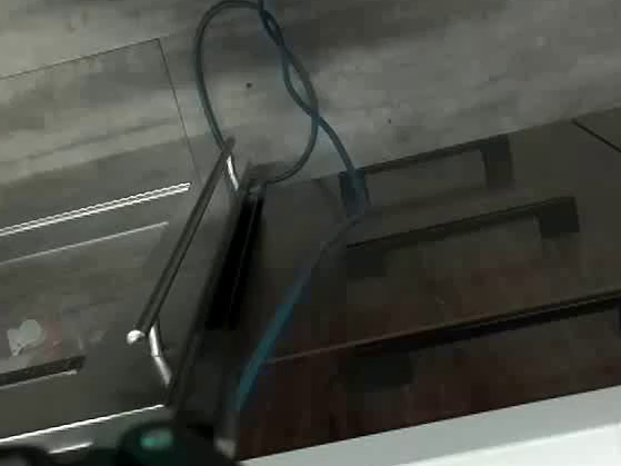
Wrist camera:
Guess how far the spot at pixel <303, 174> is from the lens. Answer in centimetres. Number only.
130.3

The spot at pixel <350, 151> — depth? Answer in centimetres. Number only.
129.3

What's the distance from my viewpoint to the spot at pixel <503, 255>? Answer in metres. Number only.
0.758

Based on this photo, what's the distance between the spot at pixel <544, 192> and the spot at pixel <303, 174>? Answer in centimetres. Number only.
48.1

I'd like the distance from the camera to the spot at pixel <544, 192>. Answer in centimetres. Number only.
90.8

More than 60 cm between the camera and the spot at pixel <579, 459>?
No.

